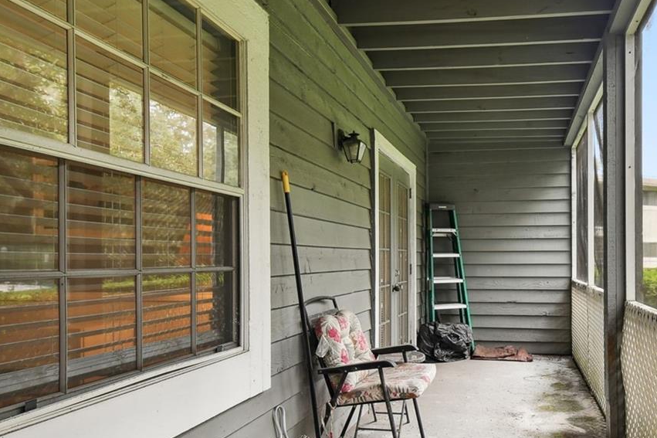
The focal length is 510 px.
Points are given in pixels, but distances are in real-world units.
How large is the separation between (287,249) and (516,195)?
437cm

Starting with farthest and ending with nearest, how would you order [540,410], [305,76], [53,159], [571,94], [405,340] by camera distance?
1. [405,340]
2. [571,94]
3. [540,410]
4. [305,76]
5. [53,159]

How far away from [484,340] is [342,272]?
354cm

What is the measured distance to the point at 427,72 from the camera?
441 cm

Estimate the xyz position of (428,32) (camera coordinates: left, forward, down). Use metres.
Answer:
(-0.73, 3.63, -1.31)

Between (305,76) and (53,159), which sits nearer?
(53,159)

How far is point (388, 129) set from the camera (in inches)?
189

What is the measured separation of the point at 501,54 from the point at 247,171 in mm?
2464

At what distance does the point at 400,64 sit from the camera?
412 cm

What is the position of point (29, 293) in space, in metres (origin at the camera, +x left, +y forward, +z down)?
(0.70, 1.43, 0.19)

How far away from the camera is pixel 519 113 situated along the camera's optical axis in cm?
520

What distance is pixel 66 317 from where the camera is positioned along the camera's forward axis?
4.97 ft

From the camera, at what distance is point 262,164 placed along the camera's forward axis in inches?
94.7

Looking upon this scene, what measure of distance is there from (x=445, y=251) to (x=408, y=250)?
114 cm

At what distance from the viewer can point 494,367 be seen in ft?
17.1

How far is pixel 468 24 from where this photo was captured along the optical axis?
351cm

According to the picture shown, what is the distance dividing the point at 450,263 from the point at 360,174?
3.05m

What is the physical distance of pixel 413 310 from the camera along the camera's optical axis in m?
5.67

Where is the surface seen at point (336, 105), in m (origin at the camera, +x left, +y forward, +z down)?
(-0.09, 3.47, -0.74)

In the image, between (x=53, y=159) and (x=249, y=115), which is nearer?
(x=53, y=159)

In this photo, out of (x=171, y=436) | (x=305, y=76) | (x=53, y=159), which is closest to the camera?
(x=53, y=159)

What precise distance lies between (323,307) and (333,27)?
1795 mm

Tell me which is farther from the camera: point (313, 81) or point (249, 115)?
point (313, 81)
